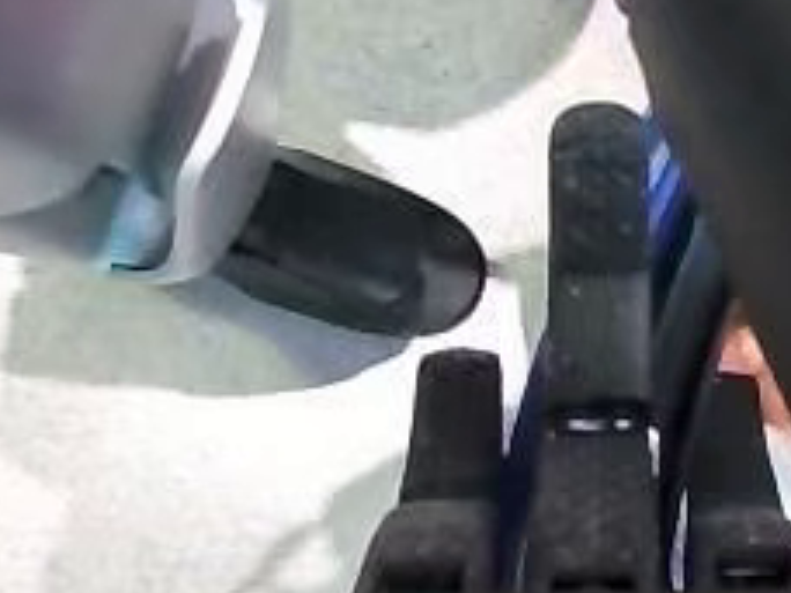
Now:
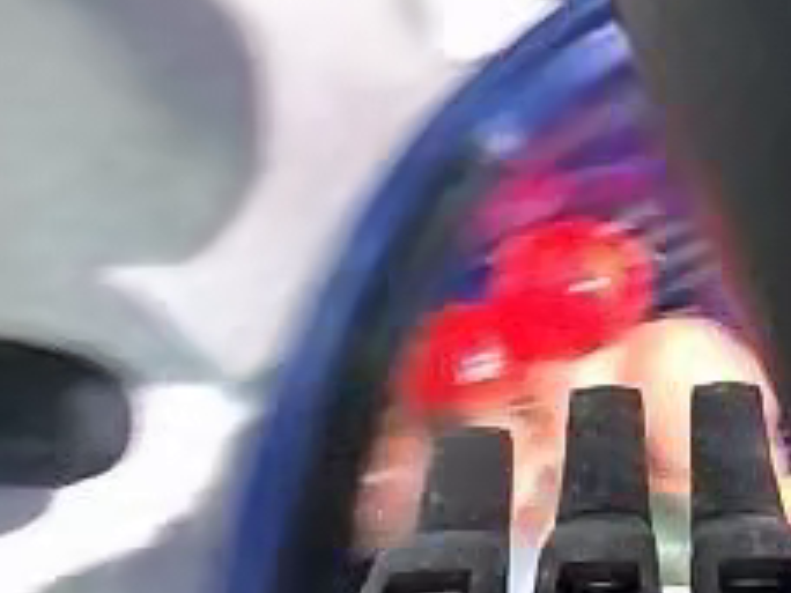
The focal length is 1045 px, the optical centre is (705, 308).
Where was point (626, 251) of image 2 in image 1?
out of view
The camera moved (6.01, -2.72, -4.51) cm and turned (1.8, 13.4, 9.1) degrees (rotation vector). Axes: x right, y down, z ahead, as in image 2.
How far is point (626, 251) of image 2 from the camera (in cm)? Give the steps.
Same point in image 1: out of view, so can't triangulate
Depth ≈ 49.6 cm
